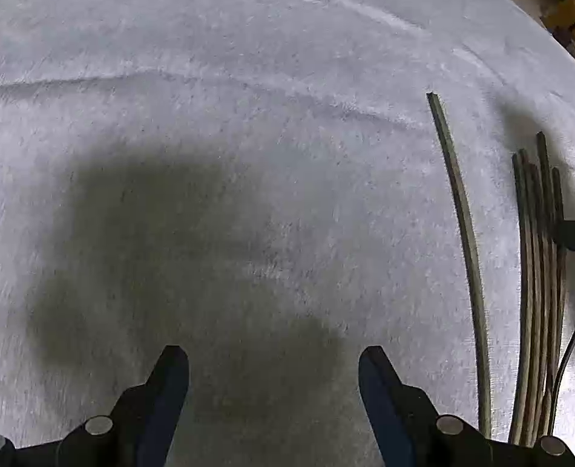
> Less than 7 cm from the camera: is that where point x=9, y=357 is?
Nope
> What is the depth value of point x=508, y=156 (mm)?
Around 231 mm
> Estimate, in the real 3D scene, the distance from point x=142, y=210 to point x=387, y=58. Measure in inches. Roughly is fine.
Around 8 in
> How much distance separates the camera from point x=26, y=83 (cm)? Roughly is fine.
Around 16 cm
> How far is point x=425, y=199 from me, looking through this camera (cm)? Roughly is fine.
Around 19 cm
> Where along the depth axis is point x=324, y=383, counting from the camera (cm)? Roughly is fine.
Around 14 cm
